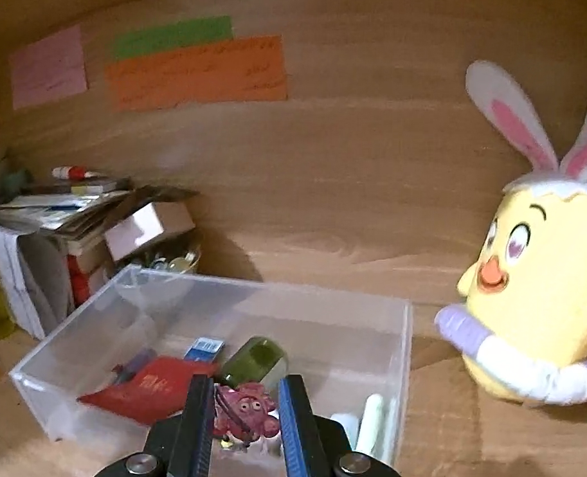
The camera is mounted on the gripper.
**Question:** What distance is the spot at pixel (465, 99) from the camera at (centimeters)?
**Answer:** Approximately 32.2 cm

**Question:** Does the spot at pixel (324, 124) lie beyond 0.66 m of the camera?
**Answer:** No

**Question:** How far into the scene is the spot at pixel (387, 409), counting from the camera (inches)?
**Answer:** Approximately 10.5 in

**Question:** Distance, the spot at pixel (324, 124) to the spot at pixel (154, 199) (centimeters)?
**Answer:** Approximately 18.4 cm

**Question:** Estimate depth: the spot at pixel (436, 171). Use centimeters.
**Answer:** Approximately 35.8 cm

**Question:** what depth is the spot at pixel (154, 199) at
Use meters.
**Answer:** Approximately 0.385 m

